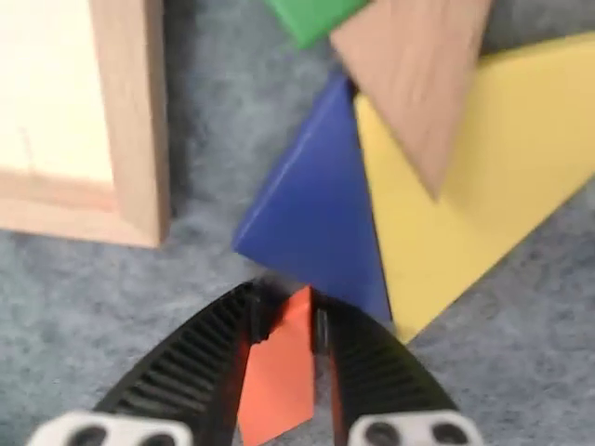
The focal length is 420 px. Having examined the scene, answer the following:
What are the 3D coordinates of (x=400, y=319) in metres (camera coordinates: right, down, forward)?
(0.030, 0.028, 0.118)

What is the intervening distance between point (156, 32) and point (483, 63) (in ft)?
0.200

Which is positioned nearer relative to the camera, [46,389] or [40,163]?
[40,163]

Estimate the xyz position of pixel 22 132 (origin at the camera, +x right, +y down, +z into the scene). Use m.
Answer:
(-0.059, -0.019, 0.092)

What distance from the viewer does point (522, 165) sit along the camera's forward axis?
0.088m

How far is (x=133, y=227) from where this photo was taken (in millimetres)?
99

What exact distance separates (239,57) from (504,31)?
50 millimetres

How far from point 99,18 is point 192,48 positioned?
0.056 feet

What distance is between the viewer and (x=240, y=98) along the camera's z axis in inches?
3.45

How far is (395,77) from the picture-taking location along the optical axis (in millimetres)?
77

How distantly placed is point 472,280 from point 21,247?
0.120 meters

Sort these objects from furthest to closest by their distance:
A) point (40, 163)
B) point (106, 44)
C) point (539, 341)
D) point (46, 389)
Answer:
point (46, 389), point (539, 341), point (40, 163), point (106, 44)

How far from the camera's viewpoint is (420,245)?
103mm

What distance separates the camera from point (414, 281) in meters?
0.109

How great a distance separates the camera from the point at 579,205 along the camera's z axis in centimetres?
9.6

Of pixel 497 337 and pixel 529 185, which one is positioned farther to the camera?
pixel 497 337

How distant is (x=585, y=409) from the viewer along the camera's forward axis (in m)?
0.135

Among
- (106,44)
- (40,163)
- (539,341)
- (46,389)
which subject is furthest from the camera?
(46,389)

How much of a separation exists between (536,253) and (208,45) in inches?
3.52

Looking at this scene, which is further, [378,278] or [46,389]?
[46,389]

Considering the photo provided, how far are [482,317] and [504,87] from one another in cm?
6.5

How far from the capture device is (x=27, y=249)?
11.6 centimetres

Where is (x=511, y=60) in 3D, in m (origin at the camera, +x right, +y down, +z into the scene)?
(0.039, -0.029, 0.077)
